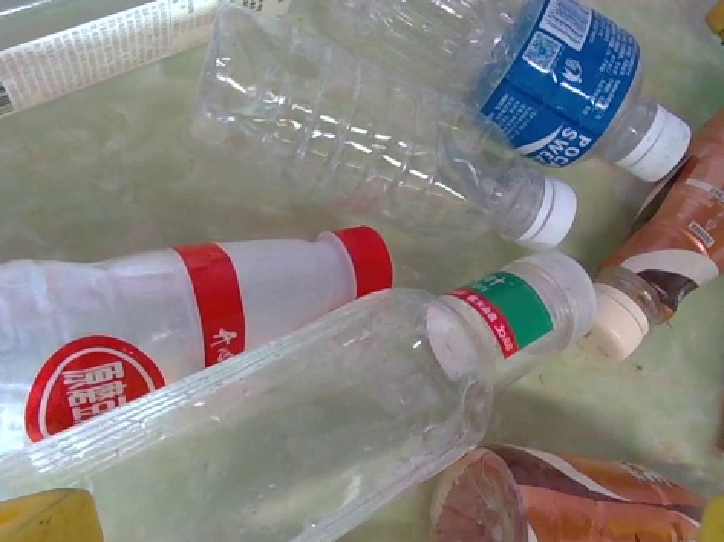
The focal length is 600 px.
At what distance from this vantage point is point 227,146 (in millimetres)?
210

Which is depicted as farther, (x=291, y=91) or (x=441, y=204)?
(x=441, y=204)

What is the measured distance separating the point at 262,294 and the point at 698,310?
223 millimetres

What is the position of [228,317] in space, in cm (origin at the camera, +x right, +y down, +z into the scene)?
(-4.1, 1.4, 18.6)

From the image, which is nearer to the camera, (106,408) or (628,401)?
(106,408)

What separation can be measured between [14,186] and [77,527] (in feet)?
0.561

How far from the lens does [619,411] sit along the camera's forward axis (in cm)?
26.2

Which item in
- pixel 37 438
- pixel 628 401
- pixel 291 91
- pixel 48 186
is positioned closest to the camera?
pixel 37 438

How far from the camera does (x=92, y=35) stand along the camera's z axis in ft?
0.669

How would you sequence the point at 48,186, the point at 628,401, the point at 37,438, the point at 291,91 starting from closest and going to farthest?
the point at 37,438 → the point at 291,91 → the point at 48,186 → the point at 628,401

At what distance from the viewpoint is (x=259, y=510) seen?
0.485ft

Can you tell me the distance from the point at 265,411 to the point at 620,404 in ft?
0.586

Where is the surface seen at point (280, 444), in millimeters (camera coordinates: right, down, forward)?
(-21, 45, 155)

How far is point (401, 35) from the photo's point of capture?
241mm

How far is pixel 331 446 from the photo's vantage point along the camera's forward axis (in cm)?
16.0

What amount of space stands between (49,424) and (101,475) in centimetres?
3.6

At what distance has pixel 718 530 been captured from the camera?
0.267 feet

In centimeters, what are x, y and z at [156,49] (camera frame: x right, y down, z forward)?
(-7.6, -8.2, 23.0)

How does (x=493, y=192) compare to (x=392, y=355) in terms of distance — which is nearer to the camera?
(x=392, y=355)

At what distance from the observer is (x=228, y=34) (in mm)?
196

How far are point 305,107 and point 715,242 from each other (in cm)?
17.8

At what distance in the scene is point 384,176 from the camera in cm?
22.0

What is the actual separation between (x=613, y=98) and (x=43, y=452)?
0.225 metres
